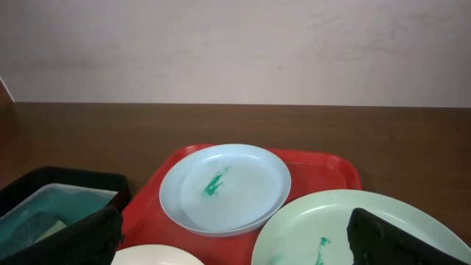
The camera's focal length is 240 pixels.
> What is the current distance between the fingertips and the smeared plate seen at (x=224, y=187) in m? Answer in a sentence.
The fingertips are 0.270 m from the smeared plate seen at (x=224, y=187).
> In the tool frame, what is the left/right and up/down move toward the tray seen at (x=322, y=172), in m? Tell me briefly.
Go 0.137 m right and 0.141 m down.
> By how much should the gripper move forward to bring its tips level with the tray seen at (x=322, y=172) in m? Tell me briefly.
Around 0.240 m to go.
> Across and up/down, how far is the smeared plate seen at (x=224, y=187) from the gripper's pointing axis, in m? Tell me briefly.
Move 0.014 m left and 0.155 m down.
